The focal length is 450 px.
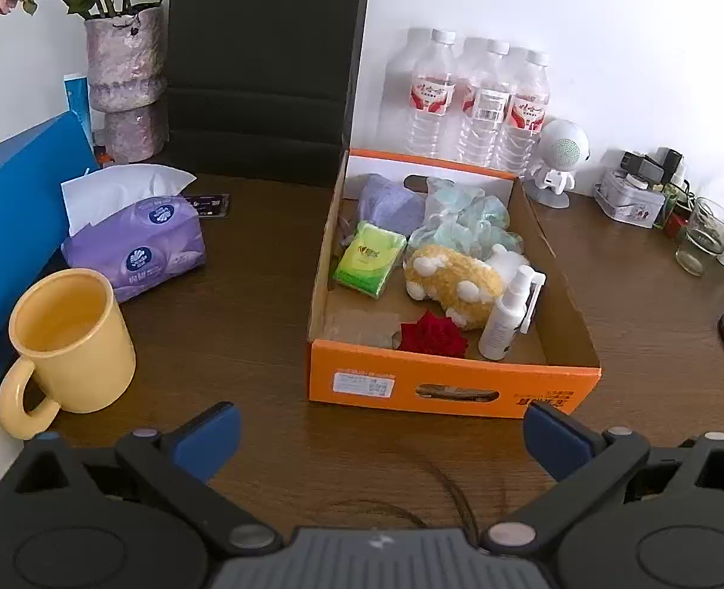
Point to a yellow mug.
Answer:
(68, 340)

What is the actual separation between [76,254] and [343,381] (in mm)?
272

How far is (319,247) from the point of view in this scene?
0.505 metres

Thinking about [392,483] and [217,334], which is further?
[217,334]

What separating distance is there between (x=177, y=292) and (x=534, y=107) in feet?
1.768

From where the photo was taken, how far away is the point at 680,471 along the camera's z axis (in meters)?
0.066

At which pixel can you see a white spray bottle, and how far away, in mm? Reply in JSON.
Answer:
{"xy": [506, 316], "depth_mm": 366}

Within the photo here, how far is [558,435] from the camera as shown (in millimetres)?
110

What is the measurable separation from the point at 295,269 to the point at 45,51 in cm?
67.1

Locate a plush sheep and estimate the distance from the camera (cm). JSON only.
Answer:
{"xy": [455, 280], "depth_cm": 40.5}

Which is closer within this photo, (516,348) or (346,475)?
(346,475)

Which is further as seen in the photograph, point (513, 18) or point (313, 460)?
point (513, 18)

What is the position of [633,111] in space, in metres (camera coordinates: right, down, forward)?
(0.456, -0.312, 0.608)

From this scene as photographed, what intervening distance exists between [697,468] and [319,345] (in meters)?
0.252

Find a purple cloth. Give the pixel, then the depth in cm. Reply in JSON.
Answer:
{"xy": [390, 200], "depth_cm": 50.9}

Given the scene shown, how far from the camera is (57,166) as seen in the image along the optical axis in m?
0.360

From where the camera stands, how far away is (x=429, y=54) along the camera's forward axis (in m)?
0.560

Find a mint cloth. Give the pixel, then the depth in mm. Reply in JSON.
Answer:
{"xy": [464, 221], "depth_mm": 496}

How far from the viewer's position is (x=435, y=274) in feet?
1.376

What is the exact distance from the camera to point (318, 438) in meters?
0.328

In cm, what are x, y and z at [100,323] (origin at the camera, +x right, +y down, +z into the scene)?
(-19.0, 2.1, 28.4)

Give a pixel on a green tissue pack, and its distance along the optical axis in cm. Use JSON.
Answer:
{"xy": [370, 258], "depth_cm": 43.8}

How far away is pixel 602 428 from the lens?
353 millimetres
